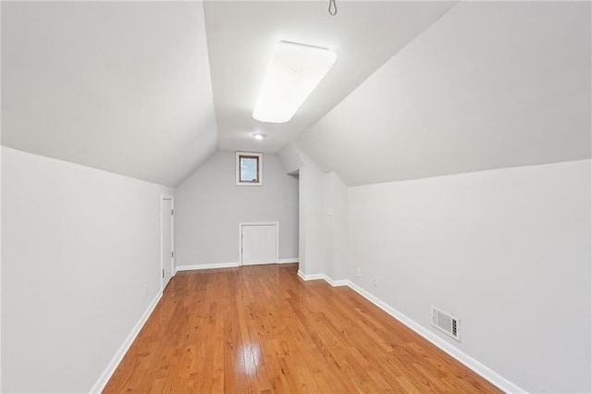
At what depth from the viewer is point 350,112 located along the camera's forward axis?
261cm

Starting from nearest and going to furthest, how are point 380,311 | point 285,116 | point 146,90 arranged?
point 146,90
point 285,116
point 380,311

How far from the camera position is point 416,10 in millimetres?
1346

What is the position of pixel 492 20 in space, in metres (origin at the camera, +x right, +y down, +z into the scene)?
(0.91, -0.81, 1.25)

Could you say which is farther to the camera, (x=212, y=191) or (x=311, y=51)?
(x=212, y=191)

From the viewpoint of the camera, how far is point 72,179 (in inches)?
64.4

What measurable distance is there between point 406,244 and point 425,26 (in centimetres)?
216

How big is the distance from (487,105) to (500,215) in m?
0.84

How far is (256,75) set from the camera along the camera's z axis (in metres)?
2.07

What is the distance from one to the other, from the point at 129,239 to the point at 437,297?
295 centimetres

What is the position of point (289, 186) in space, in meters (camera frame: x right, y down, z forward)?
(-0.15, -0.22, 5.70)

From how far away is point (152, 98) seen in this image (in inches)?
65.0

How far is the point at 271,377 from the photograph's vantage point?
208cm

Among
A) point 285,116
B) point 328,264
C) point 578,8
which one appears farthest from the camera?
point 328,264

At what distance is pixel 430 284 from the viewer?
2.63 m

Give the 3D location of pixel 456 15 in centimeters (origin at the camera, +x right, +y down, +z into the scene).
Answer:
(79, -89, 133)

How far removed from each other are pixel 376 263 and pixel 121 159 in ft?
9.88

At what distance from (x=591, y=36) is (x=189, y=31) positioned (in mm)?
1788

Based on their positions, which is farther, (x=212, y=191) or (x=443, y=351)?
(x=212, y=191)

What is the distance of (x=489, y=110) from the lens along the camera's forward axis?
1.66m

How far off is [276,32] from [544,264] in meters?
2.20

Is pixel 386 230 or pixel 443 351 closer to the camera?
pixel 443 351

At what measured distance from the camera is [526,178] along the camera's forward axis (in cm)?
182
